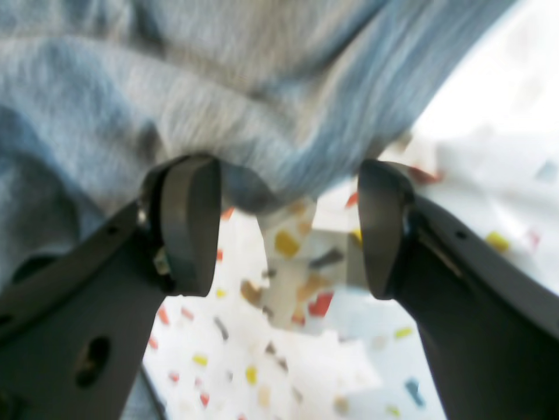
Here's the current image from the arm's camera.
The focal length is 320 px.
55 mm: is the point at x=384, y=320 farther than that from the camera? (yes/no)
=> yes
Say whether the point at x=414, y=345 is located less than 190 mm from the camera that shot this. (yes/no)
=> yes
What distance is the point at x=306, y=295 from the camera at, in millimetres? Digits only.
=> 149
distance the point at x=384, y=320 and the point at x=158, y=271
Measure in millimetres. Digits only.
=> 97
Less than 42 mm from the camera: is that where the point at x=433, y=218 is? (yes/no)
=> no
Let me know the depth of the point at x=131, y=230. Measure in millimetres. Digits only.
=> 82
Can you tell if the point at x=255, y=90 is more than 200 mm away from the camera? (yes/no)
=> no
